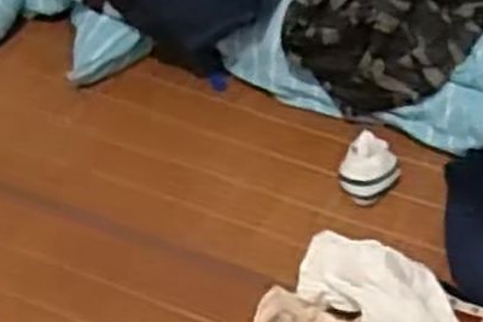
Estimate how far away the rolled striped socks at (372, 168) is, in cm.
126.8
